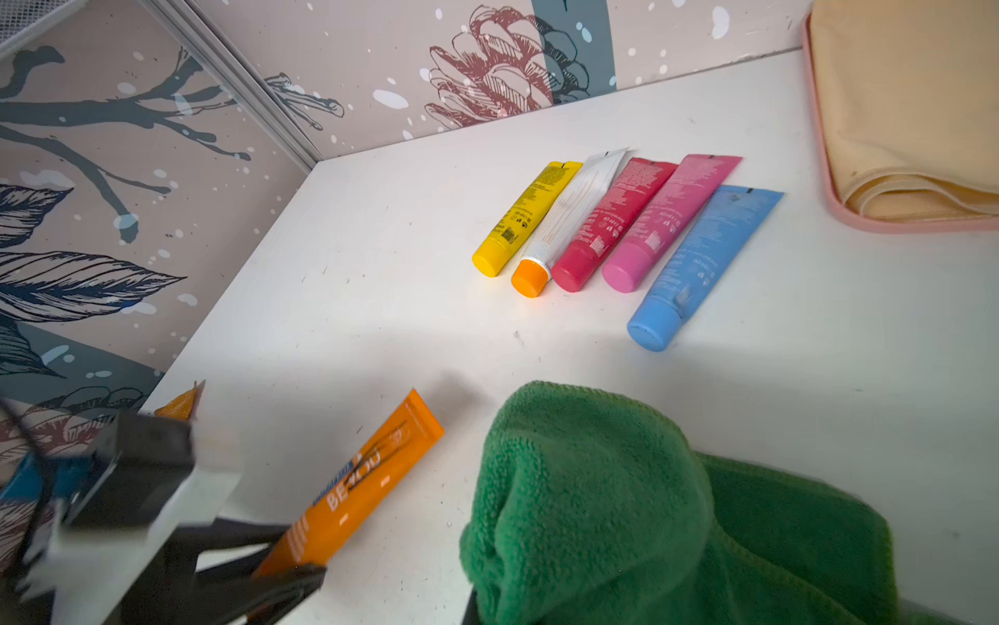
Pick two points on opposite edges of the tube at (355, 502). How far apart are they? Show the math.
True span ≈ 2.7 cm
Edge pixels: (335, 485), (369, 515)
Apparent span = √((369 - 335)² + (515 - 485)²) = 45 px
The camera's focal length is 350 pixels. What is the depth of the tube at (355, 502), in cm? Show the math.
Depth = focal length × true span / apparent span = 350 × 2.7 / 45 = 21.0 cm
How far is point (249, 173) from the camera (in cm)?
65.1
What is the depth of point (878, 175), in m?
0.211
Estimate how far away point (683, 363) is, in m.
0.227
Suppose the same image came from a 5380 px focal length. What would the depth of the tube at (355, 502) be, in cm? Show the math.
Depth = focal length × true span / apparent span = 5380 × 2.7 / 45 = 322.8 cm
